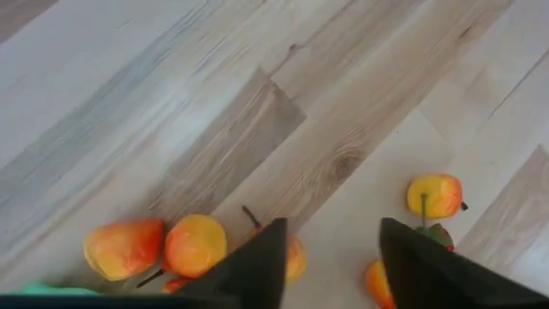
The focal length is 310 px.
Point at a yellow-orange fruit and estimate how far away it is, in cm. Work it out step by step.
Position in the image: (123, 244)
Edge pixels: (121, 223), (128, 276)
Span in the image = √((128 - 121)² + (276 - 223)²) = 53 px
Actual span ≈ 2.6 cm
Depth = focal length × actual span / span in the image = 310 × 2.6 / 53 = 15.2 cm
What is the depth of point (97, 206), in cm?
16.4
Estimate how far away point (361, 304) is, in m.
0.20
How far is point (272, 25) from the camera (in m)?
0.18
